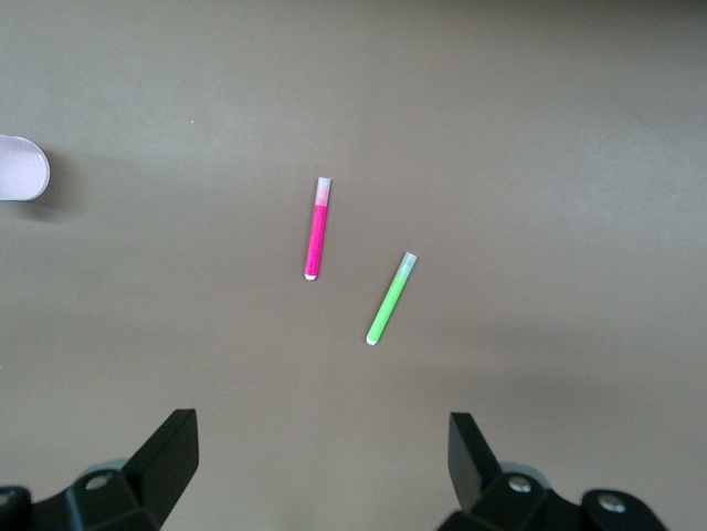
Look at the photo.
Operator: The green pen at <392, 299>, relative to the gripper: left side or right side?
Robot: right
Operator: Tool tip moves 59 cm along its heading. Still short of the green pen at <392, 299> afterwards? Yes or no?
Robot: No.
